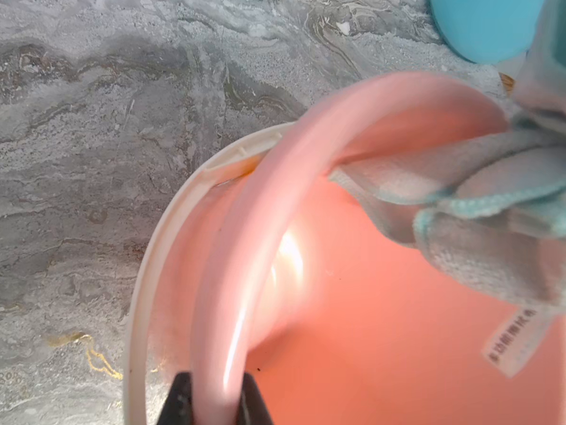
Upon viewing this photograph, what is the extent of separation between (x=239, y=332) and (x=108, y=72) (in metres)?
0.258

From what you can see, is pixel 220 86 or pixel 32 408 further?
pixel 220 86

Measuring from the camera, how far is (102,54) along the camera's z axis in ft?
0.803

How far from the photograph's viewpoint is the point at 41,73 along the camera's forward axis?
21.7 centimetres

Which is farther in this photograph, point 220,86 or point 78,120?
point 220,86

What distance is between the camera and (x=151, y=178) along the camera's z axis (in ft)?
0.825

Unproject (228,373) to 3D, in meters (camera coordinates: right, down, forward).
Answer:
(-0.013, 0.035, 0.072)

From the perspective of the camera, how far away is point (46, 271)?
0.201 m

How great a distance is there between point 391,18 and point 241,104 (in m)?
0.253

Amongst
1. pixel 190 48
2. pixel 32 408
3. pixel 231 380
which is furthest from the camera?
pixel 190 48

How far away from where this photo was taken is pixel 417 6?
1.538 ft

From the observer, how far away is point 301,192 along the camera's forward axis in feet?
0.269

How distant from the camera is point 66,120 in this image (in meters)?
0.222

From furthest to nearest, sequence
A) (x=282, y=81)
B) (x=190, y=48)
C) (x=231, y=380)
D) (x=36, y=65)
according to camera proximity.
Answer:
(x=282, y=81) > (x=190, y=48) > (x=36, y=65) > (x=231, y=380)

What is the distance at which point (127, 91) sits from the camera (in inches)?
9.90

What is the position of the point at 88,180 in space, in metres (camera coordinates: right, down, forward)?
(-0.152, -0.024, 0.225)

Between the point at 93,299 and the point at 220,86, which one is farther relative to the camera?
the point at 220,86

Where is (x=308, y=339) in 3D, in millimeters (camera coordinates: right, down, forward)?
(16, 84, 235)

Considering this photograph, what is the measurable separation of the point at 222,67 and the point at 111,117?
0.386ft

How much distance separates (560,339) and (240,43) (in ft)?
1.013

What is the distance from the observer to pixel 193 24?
294 mm

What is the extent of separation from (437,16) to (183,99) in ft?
1.226

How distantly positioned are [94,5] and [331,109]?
275 mm
